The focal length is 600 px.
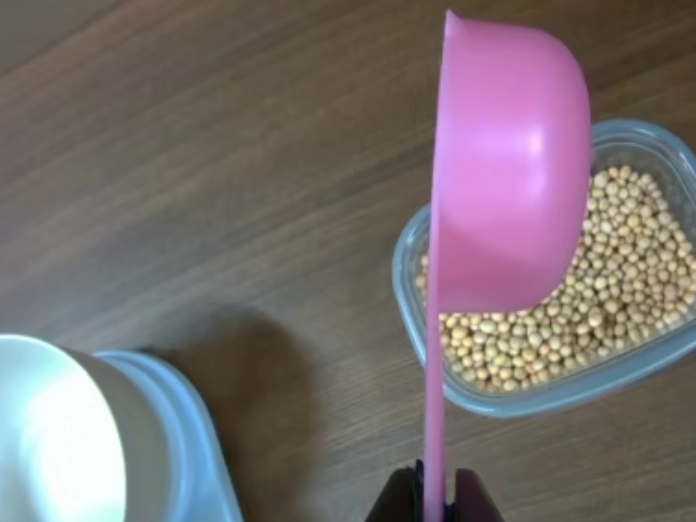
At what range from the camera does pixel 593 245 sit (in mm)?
304

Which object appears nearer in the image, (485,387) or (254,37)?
(485,387)

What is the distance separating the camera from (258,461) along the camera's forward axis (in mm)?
398

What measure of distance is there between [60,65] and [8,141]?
0.075 m

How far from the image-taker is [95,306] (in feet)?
1.538

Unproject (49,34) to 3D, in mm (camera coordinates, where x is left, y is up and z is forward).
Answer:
(235, 181, 521)

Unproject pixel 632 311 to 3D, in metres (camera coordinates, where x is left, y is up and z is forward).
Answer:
(-0.146, -0.026, 0.290)

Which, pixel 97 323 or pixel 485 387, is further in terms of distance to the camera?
pixel 97 323

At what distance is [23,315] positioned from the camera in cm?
49.3

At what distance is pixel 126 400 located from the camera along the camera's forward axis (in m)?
0.348

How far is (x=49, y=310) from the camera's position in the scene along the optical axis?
0.484m

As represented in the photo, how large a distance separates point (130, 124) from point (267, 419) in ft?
0.818

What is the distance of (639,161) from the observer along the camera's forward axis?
0.290 m

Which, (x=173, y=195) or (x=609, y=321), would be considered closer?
(x=609, y=321)

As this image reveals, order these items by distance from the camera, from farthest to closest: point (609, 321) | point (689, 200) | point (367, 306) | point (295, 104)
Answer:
point (295, 104) → point (367, 306) → point (609, 321) → point (689, 200)

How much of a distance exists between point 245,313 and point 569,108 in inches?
13.14

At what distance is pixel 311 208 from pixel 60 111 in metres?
0.239

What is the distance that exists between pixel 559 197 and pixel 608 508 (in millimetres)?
271

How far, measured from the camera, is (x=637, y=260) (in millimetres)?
296

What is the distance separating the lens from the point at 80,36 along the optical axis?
0.520 meters

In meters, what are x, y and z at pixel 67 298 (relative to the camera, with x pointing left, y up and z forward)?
(0.206, -0.029, 0.480)

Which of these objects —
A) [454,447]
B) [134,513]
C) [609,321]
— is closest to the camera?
[609,321]

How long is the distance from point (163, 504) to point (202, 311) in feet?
0.428
